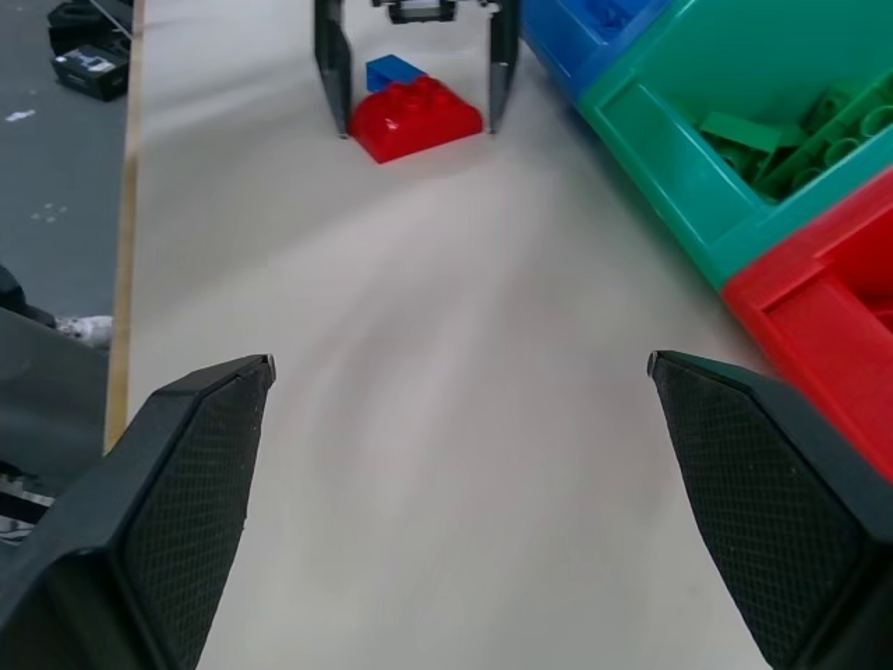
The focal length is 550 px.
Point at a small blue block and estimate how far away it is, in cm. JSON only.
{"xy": [388, 69], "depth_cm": 29.8}
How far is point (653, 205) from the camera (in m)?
0.23
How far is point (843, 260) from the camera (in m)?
0.18
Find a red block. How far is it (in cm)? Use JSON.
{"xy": [405, 119], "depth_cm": 26.4}
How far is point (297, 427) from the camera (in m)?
0.19
